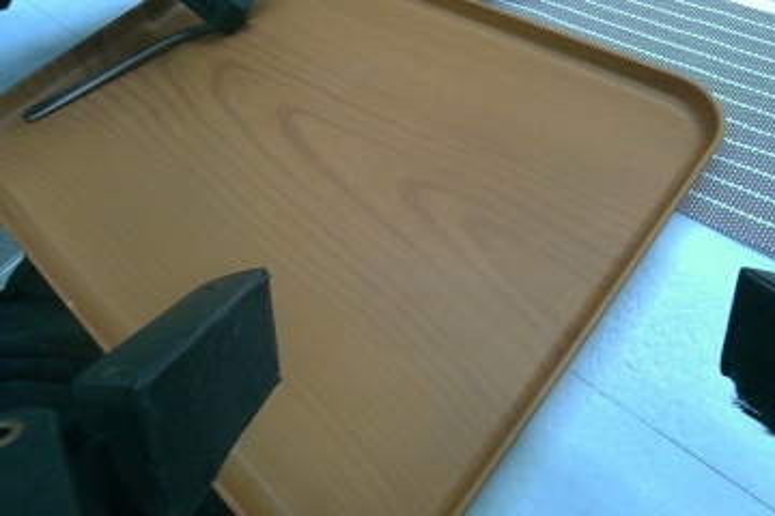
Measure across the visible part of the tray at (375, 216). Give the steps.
True size ≈ 29.0 cm
Opposite edges: (31, 256), (638, 256)
Size in pixels = 638 - 31 = 607 px
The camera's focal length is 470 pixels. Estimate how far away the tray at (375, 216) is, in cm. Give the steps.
Depth = focal length * true size / size in pixels = 470 * 29.0 / 607 = 22.5 cm
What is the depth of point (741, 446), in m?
0.16
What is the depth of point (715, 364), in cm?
17.6
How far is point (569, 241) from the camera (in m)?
0.20
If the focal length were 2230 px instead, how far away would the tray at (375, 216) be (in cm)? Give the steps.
Depth = focal length * true size / size in pixels = 2230 * 29.0 / 607 = 106.5 cm
